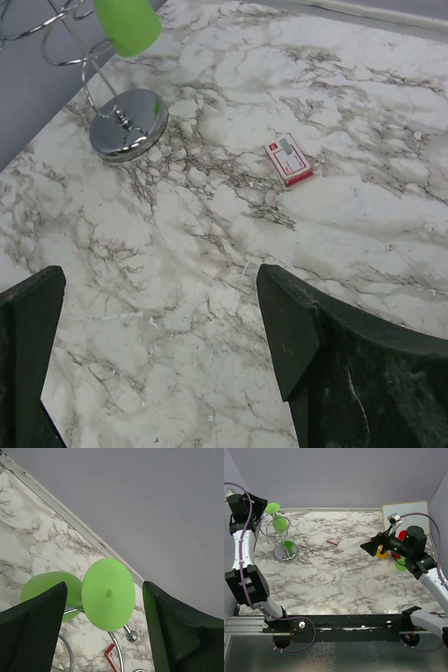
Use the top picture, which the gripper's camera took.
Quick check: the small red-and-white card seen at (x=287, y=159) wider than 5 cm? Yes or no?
no
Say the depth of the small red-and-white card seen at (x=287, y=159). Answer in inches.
~18.6 in
